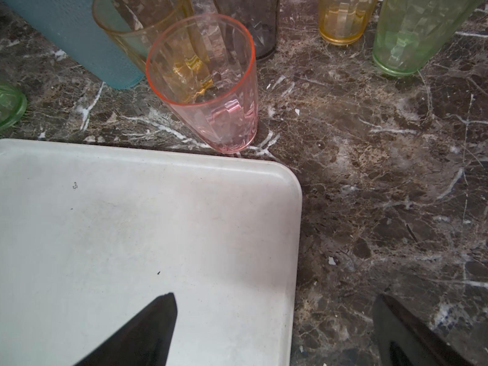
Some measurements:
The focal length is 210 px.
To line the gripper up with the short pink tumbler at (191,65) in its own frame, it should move 7.8 cm left and 9.8 cm up.
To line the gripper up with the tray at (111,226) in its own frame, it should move 16.9 cm left and 4.1 cm down.
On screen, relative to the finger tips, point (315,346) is lower.
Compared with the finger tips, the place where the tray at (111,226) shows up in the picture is higher.
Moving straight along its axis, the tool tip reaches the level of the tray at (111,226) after 11.0 cm.
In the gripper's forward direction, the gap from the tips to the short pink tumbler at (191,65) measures 15.5 cm.
